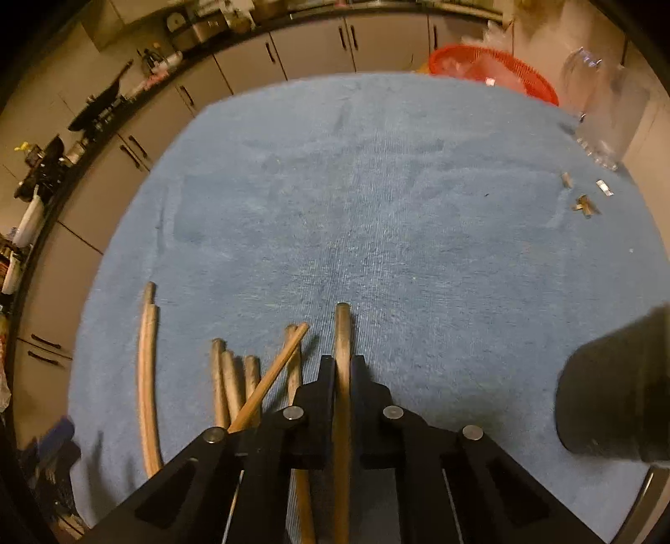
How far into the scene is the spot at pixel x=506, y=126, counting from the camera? 18 centimeters, roughly.
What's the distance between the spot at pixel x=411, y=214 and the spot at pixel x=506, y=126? Around 18 centimeters.
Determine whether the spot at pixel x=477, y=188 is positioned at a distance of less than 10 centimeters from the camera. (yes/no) No.
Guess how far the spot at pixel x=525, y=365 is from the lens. About 11 centimeters from the camera.
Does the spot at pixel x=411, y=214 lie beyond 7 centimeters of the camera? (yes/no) Yes.
